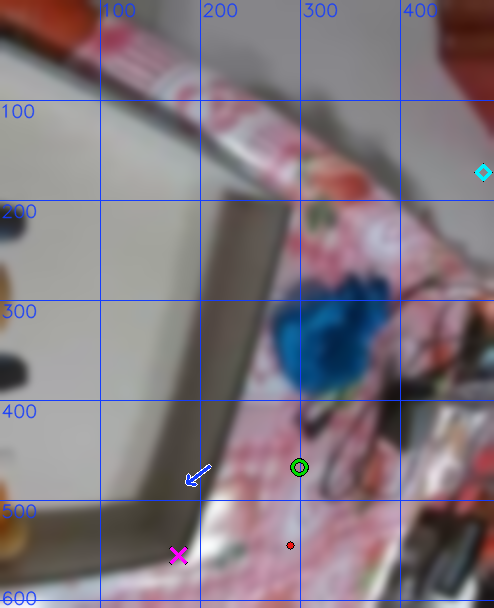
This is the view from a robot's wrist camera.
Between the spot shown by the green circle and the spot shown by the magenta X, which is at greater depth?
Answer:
the spot shown by the green circle
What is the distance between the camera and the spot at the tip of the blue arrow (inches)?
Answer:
11.9 inches
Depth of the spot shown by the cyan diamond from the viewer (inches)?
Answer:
98.1 inches
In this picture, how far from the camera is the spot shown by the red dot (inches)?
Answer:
18.1 inches
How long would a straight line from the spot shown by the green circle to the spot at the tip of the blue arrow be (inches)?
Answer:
6.2 inches
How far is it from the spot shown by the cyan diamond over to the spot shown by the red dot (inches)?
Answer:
96.9 inches
